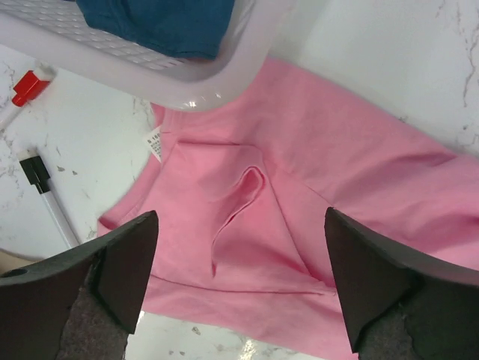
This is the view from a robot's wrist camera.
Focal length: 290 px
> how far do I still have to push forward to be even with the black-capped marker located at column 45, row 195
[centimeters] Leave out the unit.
8.2
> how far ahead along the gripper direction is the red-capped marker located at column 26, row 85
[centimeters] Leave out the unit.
13.2
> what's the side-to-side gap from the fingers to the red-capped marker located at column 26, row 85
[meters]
left 0.176
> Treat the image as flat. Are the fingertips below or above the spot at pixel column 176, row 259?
Above.
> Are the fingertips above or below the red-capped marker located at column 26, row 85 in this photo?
Below.
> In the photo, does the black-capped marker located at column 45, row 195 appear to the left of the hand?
Yes.
